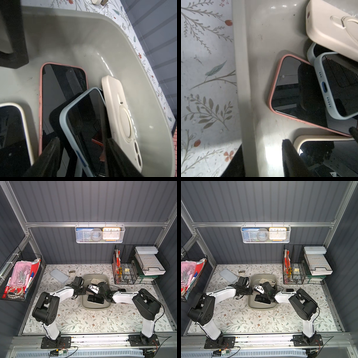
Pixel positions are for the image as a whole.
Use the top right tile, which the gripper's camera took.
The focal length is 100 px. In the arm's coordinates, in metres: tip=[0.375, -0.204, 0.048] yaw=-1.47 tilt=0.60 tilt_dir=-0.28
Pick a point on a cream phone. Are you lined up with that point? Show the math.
Cream phone: pixel (346, 35)
Going straight down, the gripper lands at: (259, 134)
Error right in the picture ≈ 0.099 m
Error up in the picture ≈ 0.112 m
Picture right, in the arm's axes = (cos(yaw), sin(yaw)) = (cos(-1.47), sin(-1.47)) = (0.101, -0.995)
Picture up, in the arm's axes = (-sin(yaw), cos(yaw)) = (0.995, 0.101)
Move = error right × picture right + error up × picture up = 0.099 × (0.101, -0.995) + 0.112 × (0.995, 0.101) = (0.121, -0.087) m
New position = tip + move = (0.375, -0.204) + (0.121, -0.087) = (0.496, -0.291) m
Length of the move = √(0.121² + (-0.087)²) = 0.149 m
Lined up (within 0.02 m)? 0.149 ≥ 0.02, so no
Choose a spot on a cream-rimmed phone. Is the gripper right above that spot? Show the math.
Cream-rimmed phone: pixel (338, 153)
Going straight down, the gripper lands at: (259, 134)
Error right in the picture ≈ 0.109 m
Error up in the picture ≈ -0.030 m
Picture right, in the arm's axes = (cos(yaw), sin(yaw)) = (cos(-1.47), sin(-1.47)) = (0.101, -0.995)
Picture up, in the arm's axes = (-sin(yaw), cos(yaw)) = (0.995, 0.101)
Move = error right × picture right + error up × picture up = 0.109 × (0.101, -0.995) + (-0.030) × (0.995, 0.101) = (-0.019, -0.111) m
New position = tip + move = (0.375, -0.204) + (-0.019, -0.111) = (0.356, -0.315) m
Length of the move = √((-0.019)² + (-0.111)²) = 0.113 m
Lined up (within 0.02 m)? 0.113 ≥ 0.02, so no
